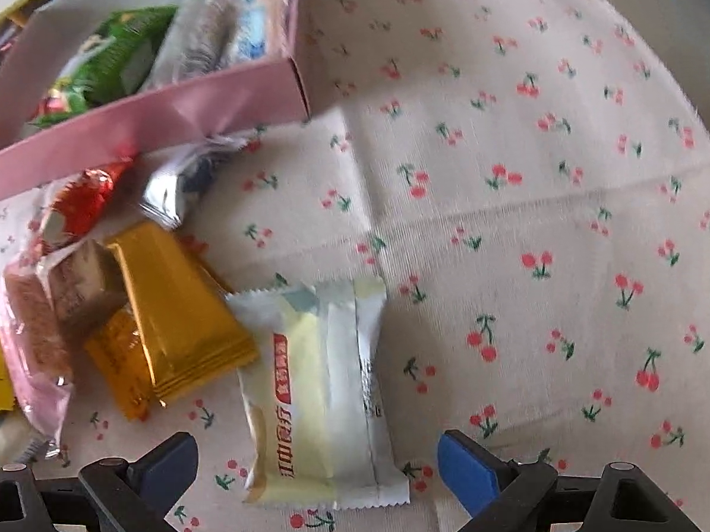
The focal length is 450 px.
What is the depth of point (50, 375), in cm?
16.2
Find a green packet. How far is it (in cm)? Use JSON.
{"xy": [110, 65], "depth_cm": 20.8}
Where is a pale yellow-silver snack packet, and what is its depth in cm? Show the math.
Pixel: (312, 394)
Endpoints: (305, 286), (328, 507)
Size in pixels = sqrt((328 - 305)^2 + (507 - 286)^2) = 222 px
True size ≈ 8.5 cm
Depth = focal length * true size / size in pixels = 450 * 8.5 / 222 = 17.2 cm
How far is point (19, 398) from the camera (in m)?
0.172
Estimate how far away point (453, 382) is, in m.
0.165
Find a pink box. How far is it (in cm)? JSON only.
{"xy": [5, 158], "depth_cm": 21.0}
